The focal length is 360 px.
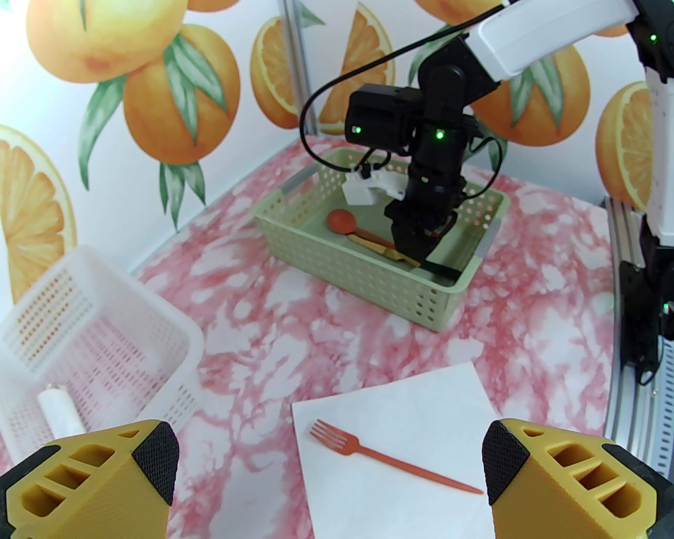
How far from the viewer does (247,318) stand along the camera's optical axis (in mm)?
442

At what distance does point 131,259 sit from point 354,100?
46.1cm

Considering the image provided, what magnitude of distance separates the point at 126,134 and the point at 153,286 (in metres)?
0.253

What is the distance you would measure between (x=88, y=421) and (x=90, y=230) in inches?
11.76

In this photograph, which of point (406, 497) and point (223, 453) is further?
point (223, 453)

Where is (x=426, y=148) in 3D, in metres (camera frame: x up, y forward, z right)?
(0.120, 0.325, 0.096)

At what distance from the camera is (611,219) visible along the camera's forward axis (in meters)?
0.493

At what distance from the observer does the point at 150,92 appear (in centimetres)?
47.5

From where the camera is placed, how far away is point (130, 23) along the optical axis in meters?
0.378

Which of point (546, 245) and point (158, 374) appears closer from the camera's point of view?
point (158, 374)

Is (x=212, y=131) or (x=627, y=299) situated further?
(x=212, y=131)

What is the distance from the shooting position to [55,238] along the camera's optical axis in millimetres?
415

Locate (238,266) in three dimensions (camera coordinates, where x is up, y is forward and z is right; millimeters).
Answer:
(7, 514, -132)

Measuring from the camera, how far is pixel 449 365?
36.0 centimetres

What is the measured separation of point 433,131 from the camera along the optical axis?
31.1 cm

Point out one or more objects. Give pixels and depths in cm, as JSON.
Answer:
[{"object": "fork", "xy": [389, 462], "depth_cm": 29.0}]

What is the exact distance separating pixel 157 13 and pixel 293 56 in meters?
0.373

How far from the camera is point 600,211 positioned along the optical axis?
509 mm
